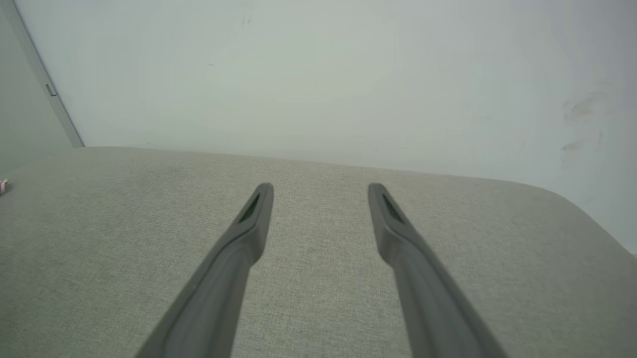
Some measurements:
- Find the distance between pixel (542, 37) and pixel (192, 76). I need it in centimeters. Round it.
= 77
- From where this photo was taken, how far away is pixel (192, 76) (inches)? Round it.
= 24
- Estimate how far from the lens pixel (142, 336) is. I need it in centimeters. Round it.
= 20
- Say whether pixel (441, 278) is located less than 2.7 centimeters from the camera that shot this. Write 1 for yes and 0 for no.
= 0
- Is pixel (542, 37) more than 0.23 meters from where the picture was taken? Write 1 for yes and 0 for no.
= 1
